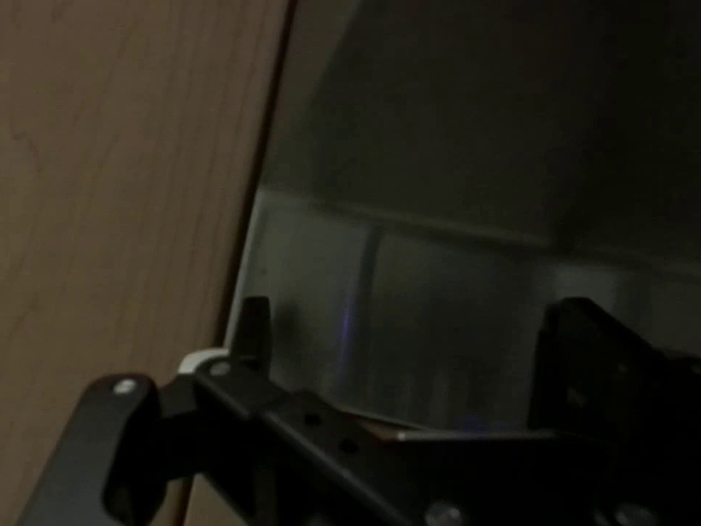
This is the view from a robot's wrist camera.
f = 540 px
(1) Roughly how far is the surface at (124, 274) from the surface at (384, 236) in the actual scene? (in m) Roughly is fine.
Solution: 0.09 m
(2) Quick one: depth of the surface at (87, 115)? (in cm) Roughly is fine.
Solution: 19 cm
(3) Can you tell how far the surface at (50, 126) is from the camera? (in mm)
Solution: 186 mm
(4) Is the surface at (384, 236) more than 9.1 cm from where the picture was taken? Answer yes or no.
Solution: yes
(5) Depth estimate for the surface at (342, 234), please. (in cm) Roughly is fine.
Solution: 18 cm
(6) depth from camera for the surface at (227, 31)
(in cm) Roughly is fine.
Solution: 19 cm
